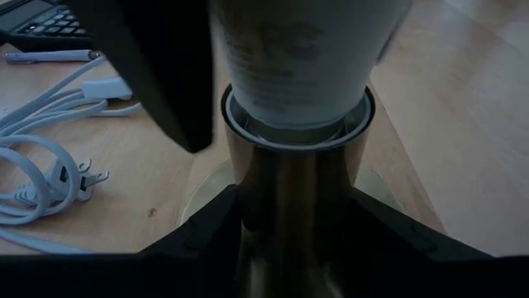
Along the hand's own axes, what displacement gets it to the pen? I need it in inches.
9.0 inches left, then 2.2 inches up, then 8.8 inches forward
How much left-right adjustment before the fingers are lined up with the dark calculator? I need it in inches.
11.4 inches left
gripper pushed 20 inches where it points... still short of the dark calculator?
No
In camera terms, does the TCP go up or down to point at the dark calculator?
Up
